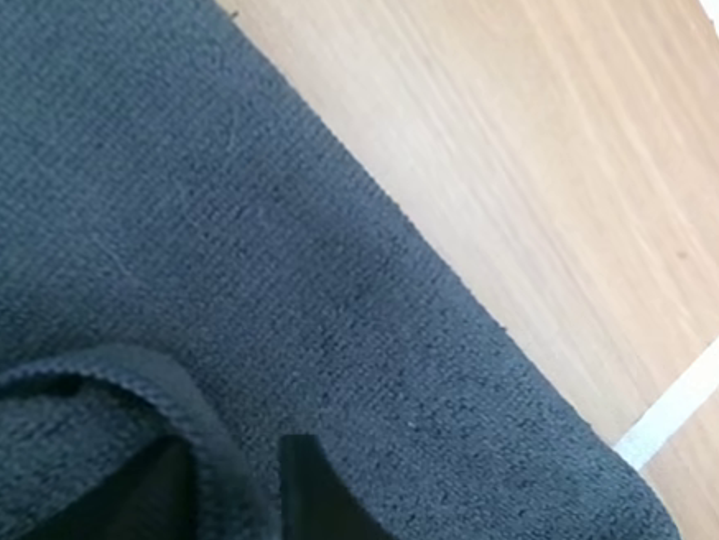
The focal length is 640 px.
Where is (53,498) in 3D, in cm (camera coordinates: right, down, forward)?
(-5.0, 3.7, 9.8)

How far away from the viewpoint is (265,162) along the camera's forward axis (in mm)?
126

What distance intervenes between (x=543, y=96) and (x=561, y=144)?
13 millimetres

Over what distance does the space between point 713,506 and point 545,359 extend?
7.8 centimetres

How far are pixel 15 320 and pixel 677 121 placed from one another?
0.179 m

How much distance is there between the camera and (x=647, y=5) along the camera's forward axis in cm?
18.6

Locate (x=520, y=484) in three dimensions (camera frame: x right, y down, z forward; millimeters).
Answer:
(37, 50, 149)

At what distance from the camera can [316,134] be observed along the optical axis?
0.130m

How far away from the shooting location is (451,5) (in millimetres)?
162

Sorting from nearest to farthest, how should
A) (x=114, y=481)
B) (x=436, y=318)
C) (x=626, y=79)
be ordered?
(x=114, y=481) < (x=436, y=318) < (x=626, y=79)

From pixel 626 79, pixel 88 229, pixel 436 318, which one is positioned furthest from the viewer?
pixel 626 79

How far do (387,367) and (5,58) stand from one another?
94mm

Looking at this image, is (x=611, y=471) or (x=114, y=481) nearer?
(x=114, y=481)

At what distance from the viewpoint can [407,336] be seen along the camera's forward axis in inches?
5.43

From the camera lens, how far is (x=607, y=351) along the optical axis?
0.181 metres

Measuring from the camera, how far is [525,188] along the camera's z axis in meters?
0.171

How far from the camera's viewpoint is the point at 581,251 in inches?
7.00

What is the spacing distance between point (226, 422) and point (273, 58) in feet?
0.264

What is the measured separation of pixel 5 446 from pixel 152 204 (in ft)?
0.161

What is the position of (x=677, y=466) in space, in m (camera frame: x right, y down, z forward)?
(0.093, 0.058, 0.192)

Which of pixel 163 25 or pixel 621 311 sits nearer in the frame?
pixel 163 25

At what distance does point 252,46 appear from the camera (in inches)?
4.93

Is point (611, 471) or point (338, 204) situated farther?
point (611, 471)
